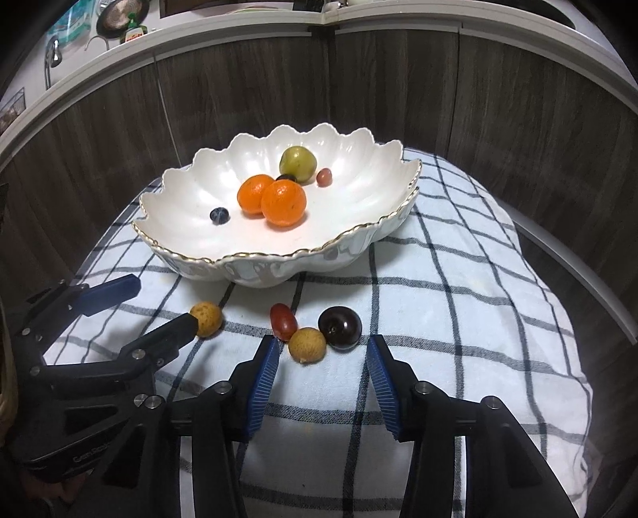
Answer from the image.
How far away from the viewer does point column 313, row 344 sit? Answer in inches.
about 5.6 inches

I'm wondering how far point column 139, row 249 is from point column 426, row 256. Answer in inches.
about 12.9 inches

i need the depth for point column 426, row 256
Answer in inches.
about 8.2 inches

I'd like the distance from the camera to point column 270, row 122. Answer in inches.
about 21.2 inches

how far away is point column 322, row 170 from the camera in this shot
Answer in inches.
about 11.5 inches

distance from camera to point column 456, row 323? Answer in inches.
about 6.2 inches

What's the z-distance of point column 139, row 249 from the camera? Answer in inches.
about 9.6 inches

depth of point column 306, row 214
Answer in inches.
about 10.0 inches

